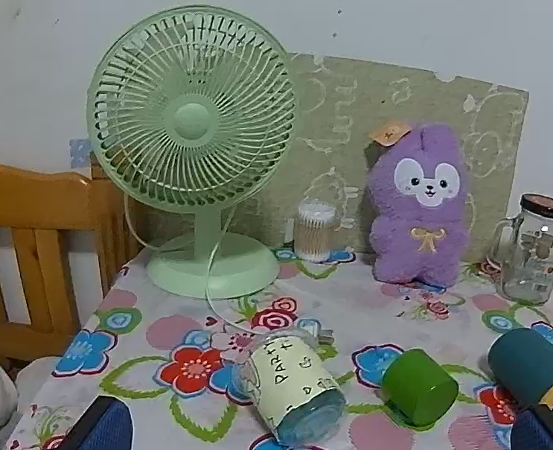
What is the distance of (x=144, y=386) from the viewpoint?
14.97 inches

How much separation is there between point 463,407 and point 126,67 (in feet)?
1.476

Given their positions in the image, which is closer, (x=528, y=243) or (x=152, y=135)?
(x=152, y=135)

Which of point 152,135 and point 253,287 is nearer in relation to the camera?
point 152,135

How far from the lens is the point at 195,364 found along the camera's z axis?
41.6 centimetres

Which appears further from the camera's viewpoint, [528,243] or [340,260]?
[340,260]

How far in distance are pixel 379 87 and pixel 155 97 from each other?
334mm

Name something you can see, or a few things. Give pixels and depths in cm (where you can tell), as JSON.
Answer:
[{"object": "cotton-swab tub", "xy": [317, 232], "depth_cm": 63.8}, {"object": "purple plush", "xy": [418, 203], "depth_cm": 57.0}, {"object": "glass jar", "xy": [534, 248]}, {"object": "green fan", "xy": [195, 144], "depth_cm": 43.2}, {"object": "green cup", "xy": [420, 389], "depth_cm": 33.3}]

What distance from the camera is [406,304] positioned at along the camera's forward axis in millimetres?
543

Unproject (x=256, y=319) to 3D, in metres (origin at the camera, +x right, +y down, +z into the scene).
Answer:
(-0.023, 0.104, 0.496)

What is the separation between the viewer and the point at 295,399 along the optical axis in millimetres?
300

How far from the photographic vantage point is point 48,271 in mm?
691

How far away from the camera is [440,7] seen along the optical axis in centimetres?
57.1

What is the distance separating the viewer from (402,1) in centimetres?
57.2

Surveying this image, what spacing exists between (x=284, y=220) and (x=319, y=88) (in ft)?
0.665

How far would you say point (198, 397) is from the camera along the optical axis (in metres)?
0.371

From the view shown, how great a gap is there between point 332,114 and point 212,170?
0.252 m

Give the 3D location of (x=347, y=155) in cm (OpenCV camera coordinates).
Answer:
(10.1, -10.1, 65.1)
